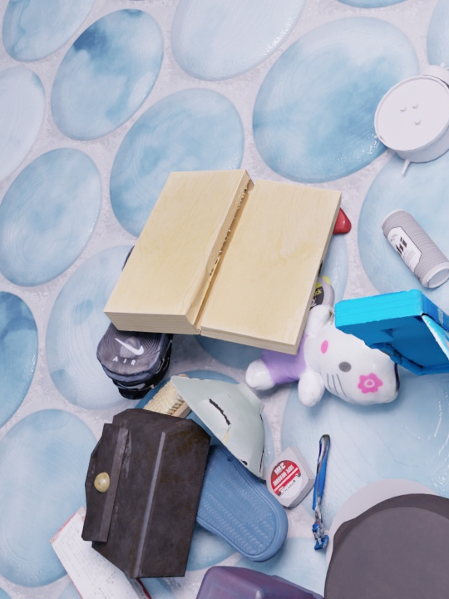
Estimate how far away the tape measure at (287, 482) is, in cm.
97.3
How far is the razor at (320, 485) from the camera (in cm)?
94.2
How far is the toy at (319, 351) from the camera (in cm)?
96.1
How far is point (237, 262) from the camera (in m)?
0.956
